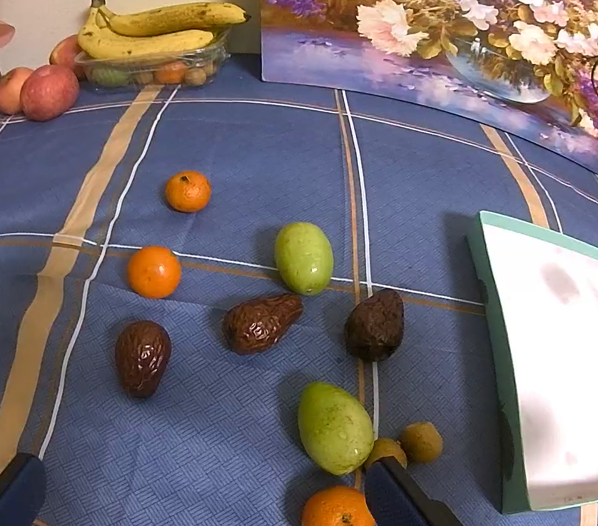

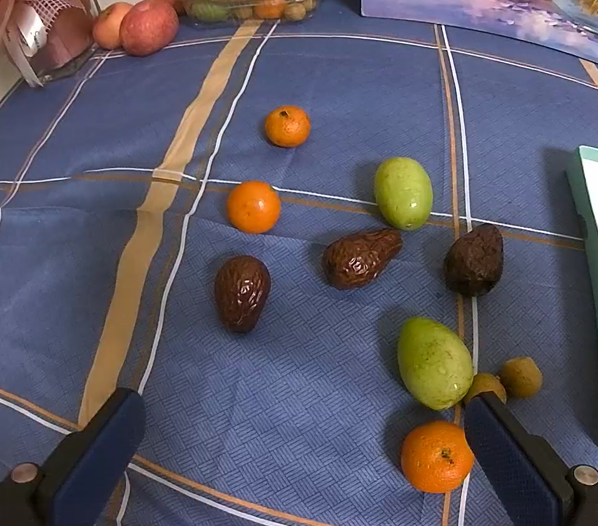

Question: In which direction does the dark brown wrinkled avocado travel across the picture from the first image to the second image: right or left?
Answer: Right

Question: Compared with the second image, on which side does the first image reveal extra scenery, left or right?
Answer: Right

